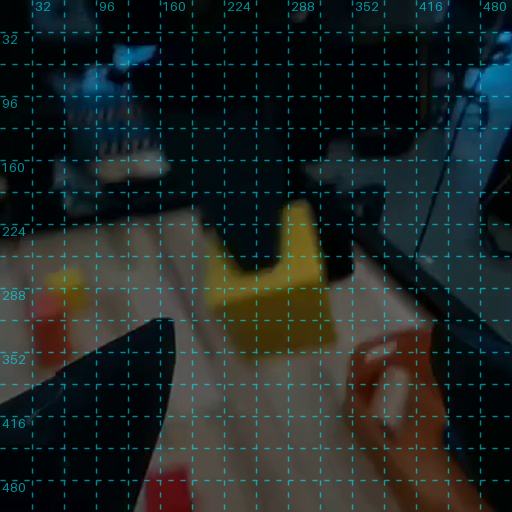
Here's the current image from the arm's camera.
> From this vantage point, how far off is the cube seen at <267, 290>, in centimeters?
roughly 11.6 cm
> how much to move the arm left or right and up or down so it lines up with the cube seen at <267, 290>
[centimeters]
left by 1.0 cm and up by 0.7 cm
